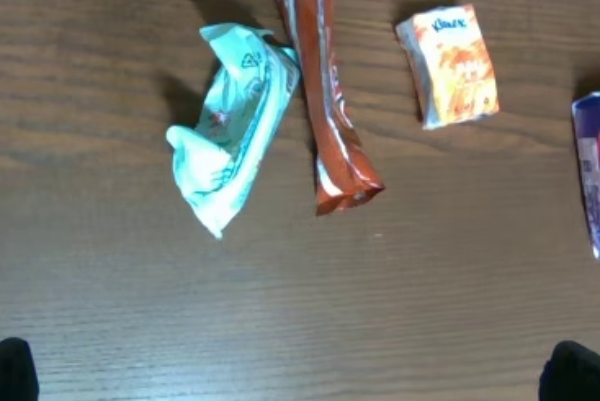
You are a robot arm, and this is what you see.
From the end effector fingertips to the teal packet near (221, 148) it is 19.6 cm.
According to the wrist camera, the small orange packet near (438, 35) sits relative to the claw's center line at 0.9 cm up.
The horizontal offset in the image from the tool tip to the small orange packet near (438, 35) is 9.7 cm to the right.
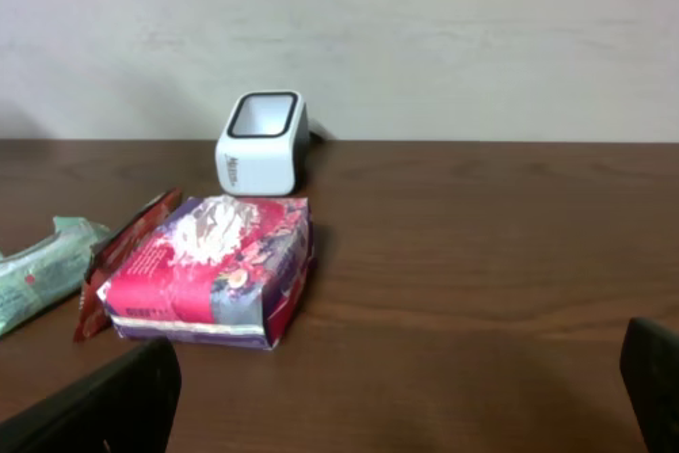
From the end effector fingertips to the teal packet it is 36.6 cm.
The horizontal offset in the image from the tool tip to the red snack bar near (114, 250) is 23.3 cm to the left.
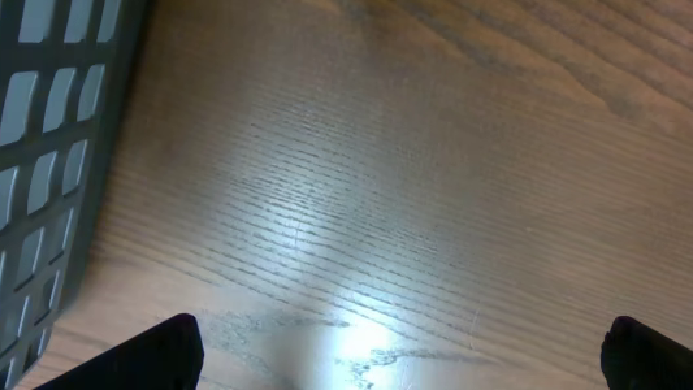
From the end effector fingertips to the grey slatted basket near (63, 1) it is 15.8 cm.
